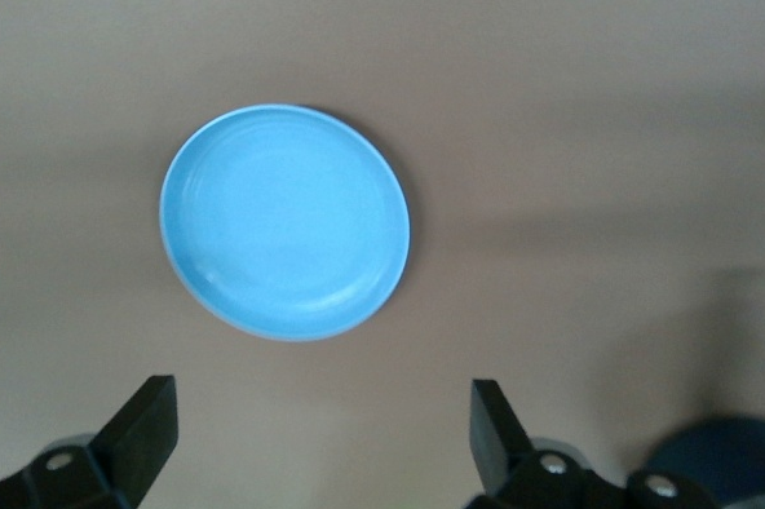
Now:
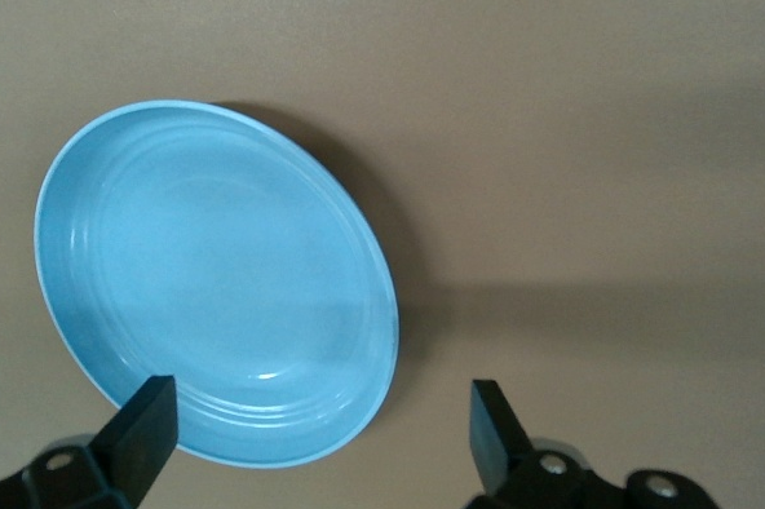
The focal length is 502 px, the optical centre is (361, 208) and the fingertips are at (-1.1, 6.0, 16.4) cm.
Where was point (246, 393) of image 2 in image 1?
[294, 296]
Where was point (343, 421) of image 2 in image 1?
[363, 304]
